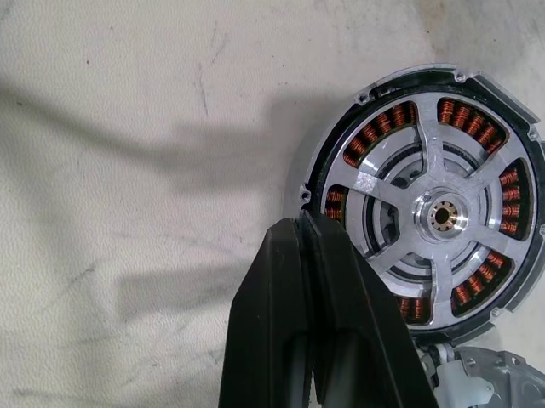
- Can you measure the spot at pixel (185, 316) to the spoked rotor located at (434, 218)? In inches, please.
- 3.9 inches
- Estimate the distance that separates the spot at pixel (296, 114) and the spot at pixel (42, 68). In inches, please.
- 3.4 inches
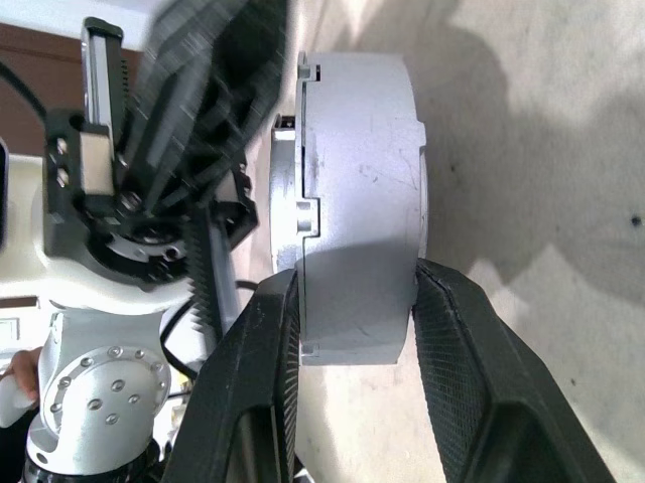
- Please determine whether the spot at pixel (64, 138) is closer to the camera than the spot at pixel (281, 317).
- Nope
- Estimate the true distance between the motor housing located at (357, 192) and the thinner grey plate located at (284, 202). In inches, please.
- 0.7 inches
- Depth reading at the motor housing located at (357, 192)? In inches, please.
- 3.5 inches
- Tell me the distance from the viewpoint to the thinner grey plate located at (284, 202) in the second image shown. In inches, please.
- 3.6 inches
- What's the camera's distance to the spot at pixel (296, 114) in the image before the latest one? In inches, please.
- 5.1 inches
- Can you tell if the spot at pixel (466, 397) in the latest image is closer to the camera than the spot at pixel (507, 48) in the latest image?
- Yep
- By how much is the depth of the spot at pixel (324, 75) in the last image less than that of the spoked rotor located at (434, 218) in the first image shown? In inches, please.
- 1.1 inches
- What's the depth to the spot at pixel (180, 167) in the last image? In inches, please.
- 3.7 inches
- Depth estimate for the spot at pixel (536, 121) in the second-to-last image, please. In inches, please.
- 4.9 inches
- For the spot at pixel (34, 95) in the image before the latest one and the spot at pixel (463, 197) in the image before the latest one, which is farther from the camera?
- The spot at pixel (463, 197) in the image before the latest one
